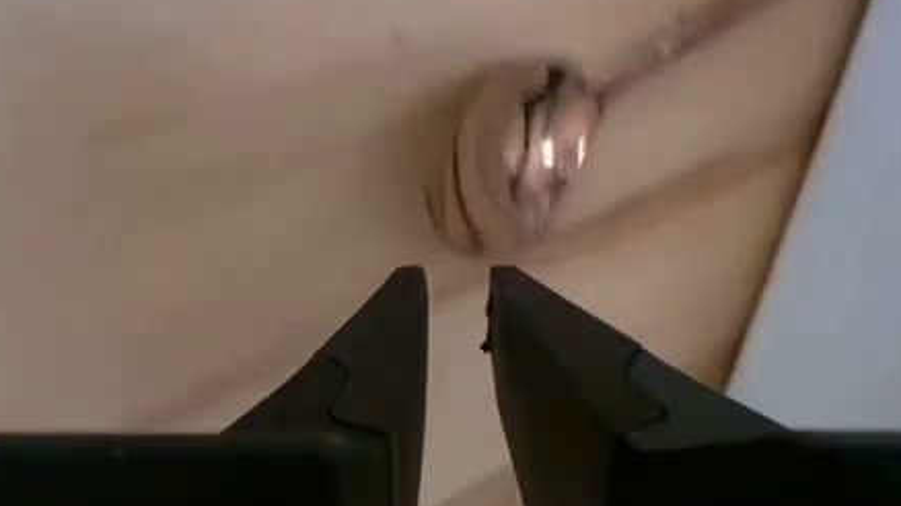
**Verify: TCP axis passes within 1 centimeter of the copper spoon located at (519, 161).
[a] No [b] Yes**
a

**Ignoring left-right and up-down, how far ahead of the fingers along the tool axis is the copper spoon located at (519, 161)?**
0.017 meters

